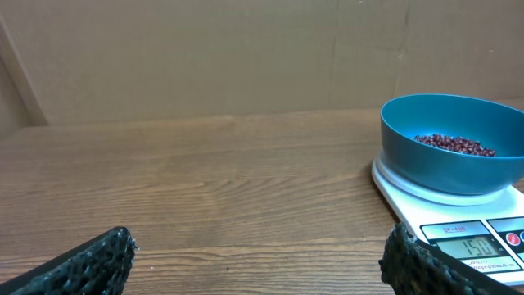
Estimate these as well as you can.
the bowl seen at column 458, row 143 offset from the fingertips along pointing direction - 250 mm.
lateral correction for the bowl - Right.
the scale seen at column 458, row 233 L/R of the gripper - Right.
remaining stroke from fingertips to the scale - 137 mm.
